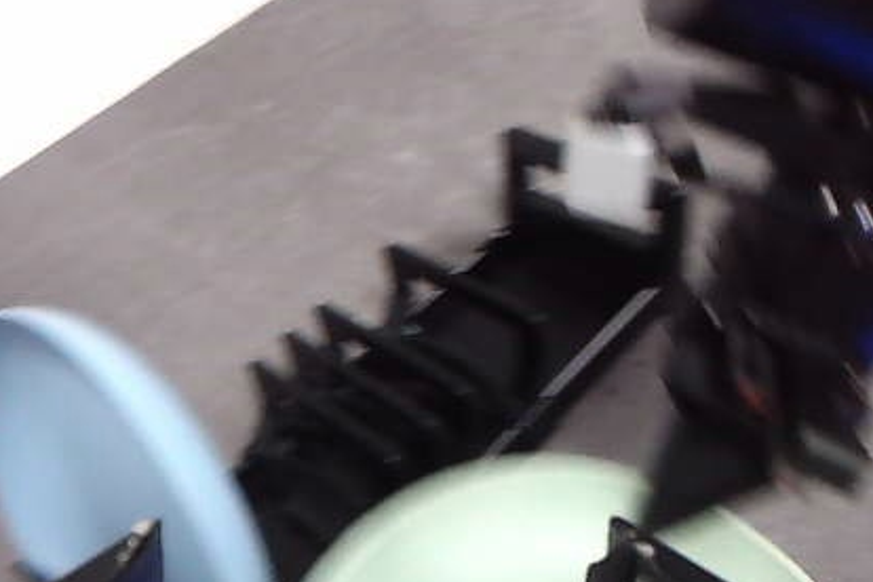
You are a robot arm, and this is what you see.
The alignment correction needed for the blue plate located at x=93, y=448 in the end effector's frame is 127 mm left and 112 mm down.
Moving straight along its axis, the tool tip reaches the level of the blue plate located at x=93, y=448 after 265 mm.
